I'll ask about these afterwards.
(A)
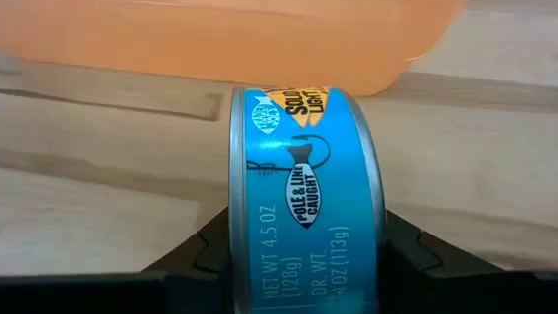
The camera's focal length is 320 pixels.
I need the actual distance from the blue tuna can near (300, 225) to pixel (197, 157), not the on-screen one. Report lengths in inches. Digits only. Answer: 4.5
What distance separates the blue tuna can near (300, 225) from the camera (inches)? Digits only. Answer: 2.7
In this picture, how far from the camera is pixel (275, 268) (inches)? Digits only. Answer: 2.6
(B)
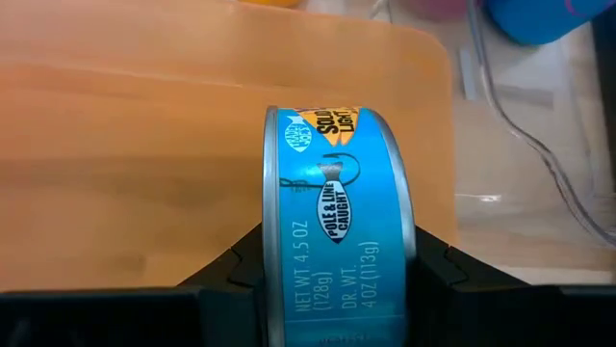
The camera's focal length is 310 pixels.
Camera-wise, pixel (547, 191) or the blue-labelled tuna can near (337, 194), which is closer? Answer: blue-labelled tuna can near (337, 194)
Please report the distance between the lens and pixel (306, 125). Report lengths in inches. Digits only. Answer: 3.3
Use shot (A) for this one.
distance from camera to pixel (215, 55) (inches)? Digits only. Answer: 7.4
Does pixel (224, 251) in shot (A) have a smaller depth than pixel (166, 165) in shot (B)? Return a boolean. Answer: True
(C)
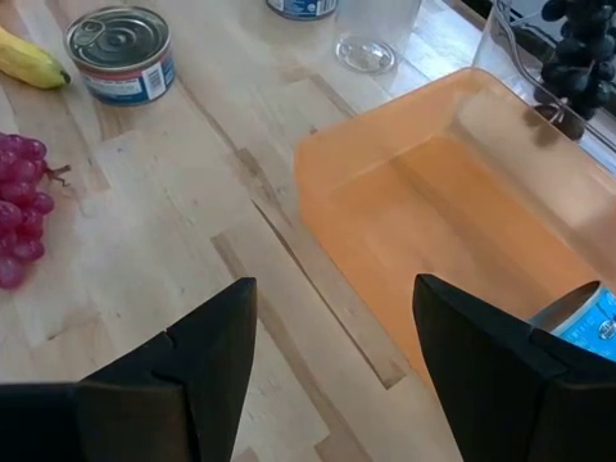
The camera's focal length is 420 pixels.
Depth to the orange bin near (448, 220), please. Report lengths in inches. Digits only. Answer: 13.3
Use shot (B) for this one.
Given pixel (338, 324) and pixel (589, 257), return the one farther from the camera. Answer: pixel (589, 257)
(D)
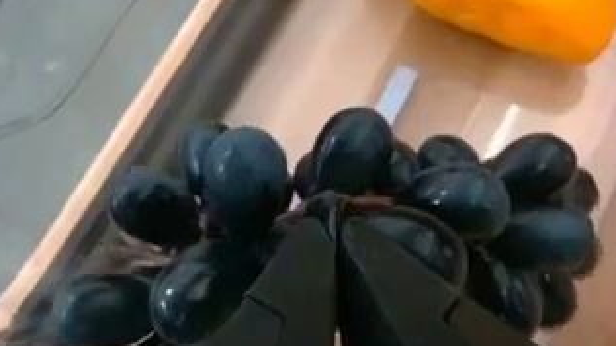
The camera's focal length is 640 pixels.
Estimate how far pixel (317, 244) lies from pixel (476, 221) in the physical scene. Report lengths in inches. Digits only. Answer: 1.9
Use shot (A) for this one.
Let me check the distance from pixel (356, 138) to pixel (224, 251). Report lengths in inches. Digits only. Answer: 1.6
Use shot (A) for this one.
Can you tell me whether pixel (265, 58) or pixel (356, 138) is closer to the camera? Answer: pixel (356, 138)
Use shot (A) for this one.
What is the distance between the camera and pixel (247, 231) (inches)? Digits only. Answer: 2.7
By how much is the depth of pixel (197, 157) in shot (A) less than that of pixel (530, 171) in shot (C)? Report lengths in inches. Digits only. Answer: 6.5
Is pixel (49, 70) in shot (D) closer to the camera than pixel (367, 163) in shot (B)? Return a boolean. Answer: False
